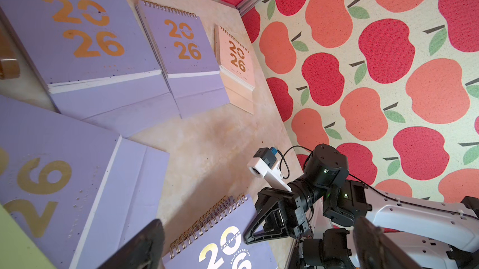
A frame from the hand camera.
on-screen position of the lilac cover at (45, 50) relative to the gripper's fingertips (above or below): above
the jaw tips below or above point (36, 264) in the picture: above
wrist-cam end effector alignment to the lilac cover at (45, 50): 23.8 cm to the left / 5.9 cm up
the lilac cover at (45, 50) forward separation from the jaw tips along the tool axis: 16.1 cm
